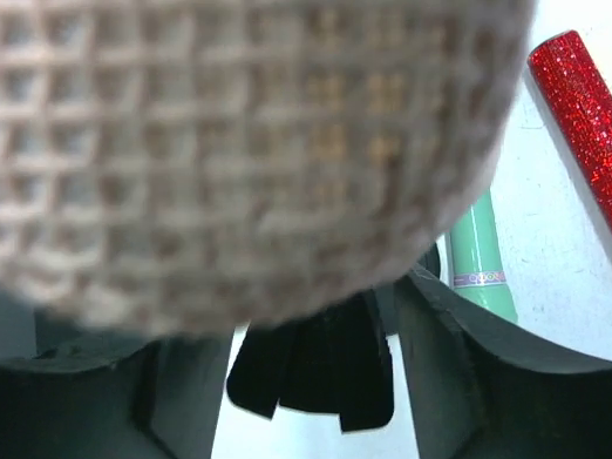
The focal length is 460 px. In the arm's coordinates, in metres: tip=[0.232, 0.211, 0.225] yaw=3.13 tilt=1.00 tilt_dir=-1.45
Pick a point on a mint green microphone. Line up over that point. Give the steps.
Mint green microphone: pixel (480, 281)
Going straight down, the gripper lands at: (375, 268)
Gap right in the picture ≈ 0.076 m
Gap up in the picture ≈ -0.008 m
Picture right, in the arm's axes = (cos(yaw), sin(yaw)) = (cos(3.13), sin(3.13)) = (-1.000, 0.012)
Picture up, in the arm's axes = (-sin(yaw), cos(yaw)) = (-0.012, -1.000)
Move = gap right × picture right + gap up × picture up = 0.076 × (-1.000, 0.012) + (-0.008) × (-0.012, -1.000) = (-0.076, 0.009) m
Goal = tip + move = (0.232, 0.211) + (-0.076, 0.009) = (0.156, 0.220) m
Distance to move = √((-0.076)² + 0.009²) = 0.077 m
Lined up already (within 0.02 m)? 0.077 ≥ 0.02, so no
